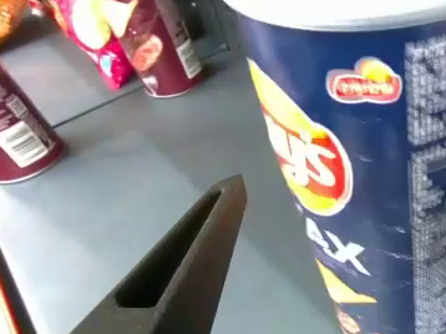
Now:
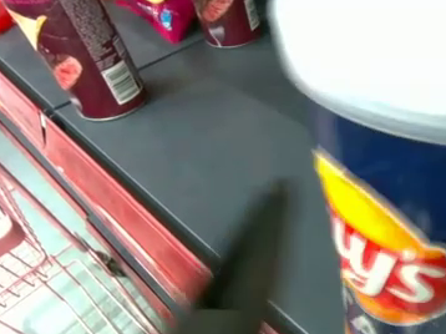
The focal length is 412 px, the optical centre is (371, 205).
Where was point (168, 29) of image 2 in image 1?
[108, 75]
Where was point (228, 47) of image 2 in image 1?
[164, 97]
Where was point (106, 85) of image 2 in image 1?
[1, 148]
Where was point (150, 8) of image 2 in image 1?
[89, 52]
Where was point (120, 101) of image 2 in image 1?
[21, 164]
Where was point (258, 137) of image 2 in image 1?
[156, 210]
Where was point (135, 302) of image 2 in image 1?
hidden
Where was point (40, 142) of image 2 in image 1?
out of view
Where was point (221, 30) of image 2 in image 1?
[153, 79]
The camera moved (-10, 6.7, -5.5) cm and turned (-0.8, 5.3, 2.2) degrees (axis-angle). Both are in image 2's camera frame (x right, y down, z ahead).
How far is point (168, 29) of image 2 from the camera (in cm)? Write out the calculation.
In image 1: (108, 75)
Lens distortion: small
With the camera's turn undone = (108, 75) rotated by (0.8, -5.3, -2.2) degrees = (44, 71)
Disparity in x = 44 - 168 = -124 px
Pixels from centre = 44 - 371 = -327 px
Depth = (focal length * move right - pixels from centre * move ahead) / disparity = (412 * (-10) - (-327) * (-5.5)) / (-124) = (-4120 - 1798.5) / (-124) = -5918.5 / (-124) = 47.7 cm
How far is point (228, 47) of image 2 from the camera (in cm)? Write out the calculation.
In image 1: (164, 97)
Lens distortion: small
With the camera's turn undone = (164, 97) rotated by (0.8, -5.3, -2.2) degrees = (108, 94)
Disparity in x = 108 - 228 = -120 px
Pixels from centre = 108 - 371 = -263 px
Depth = (focal length * move right - pixels from centre * move ahead) / disparity = (412 * (-10) - (-263) * (-5.5)) / (-120) = (-4120 - 1446.5) / (-120) = -5566.5 / (-120) = 46.4 cm
